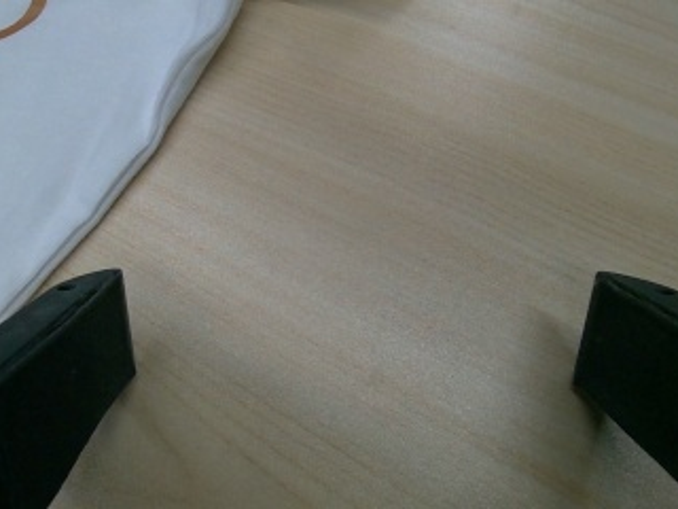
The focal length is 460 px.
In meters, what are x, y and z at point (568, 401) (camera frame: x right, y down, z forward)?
(0.048, 0.031, 0.100)

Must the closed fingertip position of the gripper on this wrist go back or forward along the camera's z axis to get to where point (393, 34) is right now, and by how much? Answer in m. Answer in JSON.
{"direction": "forward", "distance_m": 0.030}

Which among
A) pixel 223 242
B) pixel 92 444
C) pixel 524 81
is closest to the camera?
pixel 92 444

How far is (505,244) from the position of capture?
0.115 meters

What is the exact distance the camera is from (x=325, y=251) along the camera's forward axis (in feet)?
0.361

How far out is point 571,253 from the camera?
0.116 meters

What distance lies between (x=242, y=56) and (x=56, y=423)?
4.35 inches

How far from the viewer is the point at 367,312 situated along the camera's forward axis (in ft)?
0.343

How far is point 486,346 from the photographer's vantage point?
0.104 m

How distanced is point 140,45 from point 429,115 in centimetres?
8.6

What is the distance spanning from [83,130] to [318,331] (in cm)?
8.2

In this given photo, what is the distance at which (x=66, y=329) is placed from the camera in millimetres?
62

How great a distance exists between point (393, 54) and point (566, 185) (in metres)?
0.062

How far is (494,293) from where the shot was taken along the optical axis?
10.9 cm

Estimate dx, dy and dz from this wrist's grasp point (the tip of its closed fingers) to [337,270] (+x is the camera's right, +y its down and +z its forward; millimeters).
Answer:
(-2, -3, -5)

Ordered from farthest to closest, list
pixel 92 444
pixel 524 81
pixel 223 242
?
pixel 524 81
pixel 223 242
pixel 92 444

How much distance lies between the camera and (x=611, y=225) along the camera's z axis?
120 mm

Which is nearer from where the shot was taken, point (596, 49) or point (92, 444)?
point (92, 444)

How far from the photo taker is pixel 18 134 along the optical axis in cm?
11.5

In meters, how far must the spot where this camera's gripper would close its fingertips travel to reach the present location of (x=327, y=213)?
0.017

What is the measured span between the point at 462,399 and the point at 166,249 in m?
0.074

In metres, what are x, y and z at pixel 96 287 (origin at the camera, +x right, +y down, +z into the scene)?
(-0.039, 0.005, 0.071)

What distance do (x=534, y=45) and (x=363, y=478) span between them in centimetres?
13.3

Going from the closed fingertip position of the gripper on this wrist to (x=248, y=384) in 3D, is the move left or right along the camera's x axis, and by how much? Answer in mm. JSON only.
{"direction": "left", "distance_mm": 20}

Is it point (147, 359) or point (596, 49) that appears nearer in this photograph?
point (147, 359)

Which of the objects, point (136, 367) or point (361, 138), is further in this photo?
point (361, 138)

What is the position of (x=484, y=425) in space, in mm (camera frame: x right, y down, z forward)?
(30, 35, 97)
